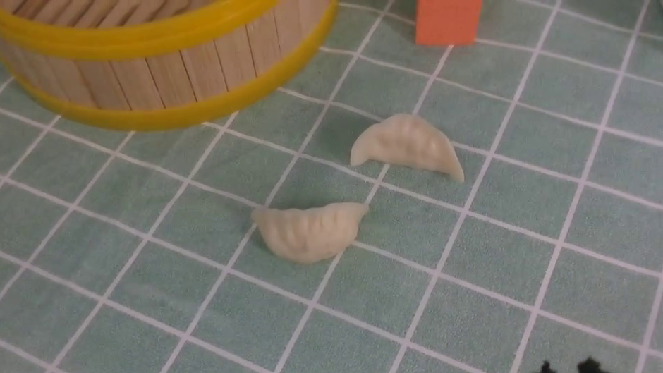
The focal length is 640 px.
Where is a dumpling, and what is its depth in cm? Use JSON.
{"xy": [403, 142], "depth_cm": 33.2}
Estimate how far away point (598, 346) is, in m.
0.289
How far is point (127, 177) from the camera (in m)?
0.358
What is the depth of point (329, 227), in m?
0.307
